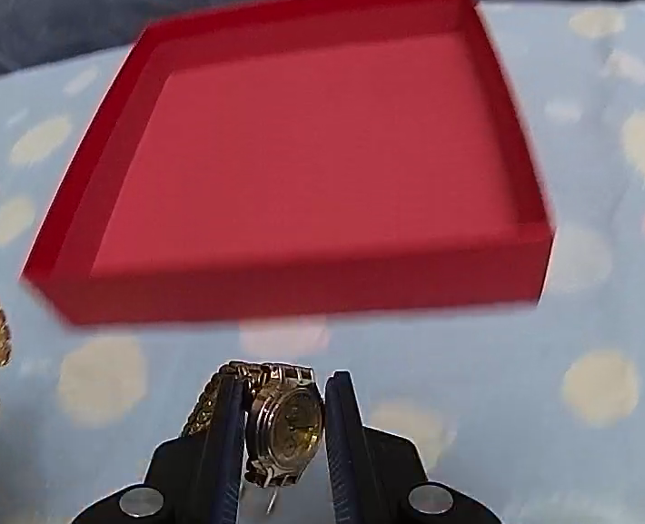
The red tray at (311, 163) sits 0.321 metres from the camera.
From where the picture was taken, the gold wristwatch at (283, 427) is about 0.118 metres away.
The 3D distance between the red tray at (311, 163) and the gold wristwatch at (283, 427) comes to 0.223 metres.
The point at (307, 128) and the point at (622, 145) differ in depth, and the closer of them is the point at (622, 145).
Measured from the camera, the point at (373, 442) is 0.094 metres away.
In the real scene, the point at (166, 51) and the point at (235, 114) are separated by 0.092 metres, point to point.
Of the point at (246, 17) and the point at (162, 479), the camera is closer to the point at (162, 479).
